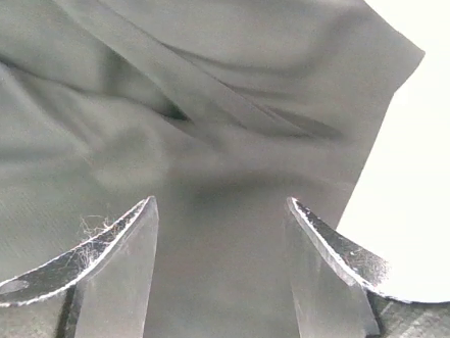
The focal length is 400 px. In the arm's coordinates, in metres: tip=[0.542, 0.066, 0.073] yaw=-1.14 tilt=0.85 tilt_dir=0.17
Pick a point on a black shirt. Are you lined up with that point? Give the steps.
Black shirt: pixel (53, 112)
Going straight down, the gripper lands at: (190, 190)
Error right in the image ≈ -0.062 m
Error up in the image ≈ 0.038 m
Image right, in the arm's axes = (cos(yaw), sin(yaw)) = (cos(-1.14), sin(-1.14)) = (0.418, -0.909)
Image up, in the arm's axes = (-sin(yaw), cos(yaw)) = (0.909, 0.418)
Move = error right × image right + error up × image up = -0.062 × (0.418, -0.909) + 0.038 × (0.909, 0.418) = (0.009, 0.072) m
New position = tip + move = (0.542, 0.066) + (0.009, 0.072) = (0.551, 0.138) m
Length of the move = √(0.009² + 0.072²) = 0.073 m
Lined up (within 0.02 m)? 0.073 ≥ 0.02, so no
